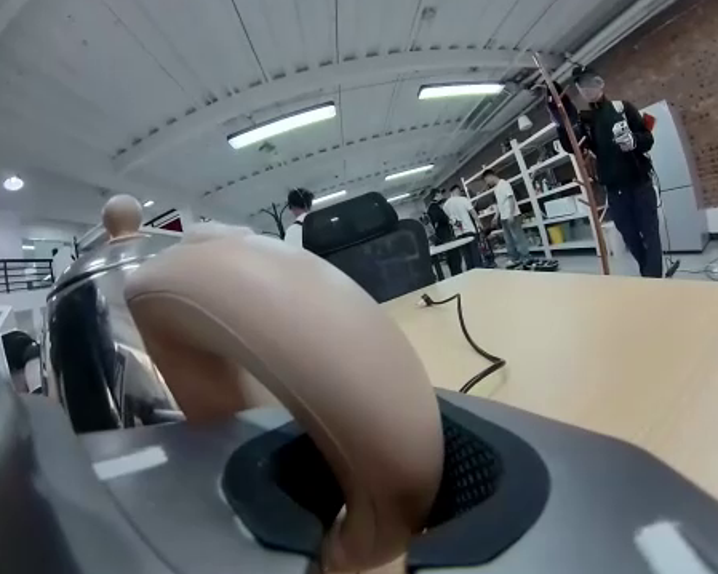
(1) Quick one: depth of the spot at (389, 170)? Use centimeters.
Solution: About 407.8 cm
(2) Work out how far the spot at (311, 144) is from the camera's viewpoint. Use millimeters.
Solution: About 2883 mm
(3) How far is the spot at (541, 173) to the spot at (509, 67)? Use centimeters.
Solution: About 147.0 cm
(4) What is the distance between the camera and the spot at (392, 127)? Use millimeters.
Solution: About 2964 mm
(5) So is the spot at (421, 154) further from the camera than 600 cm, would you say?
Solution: No
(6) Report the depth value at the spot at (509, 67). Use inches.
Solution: About 64.8 in
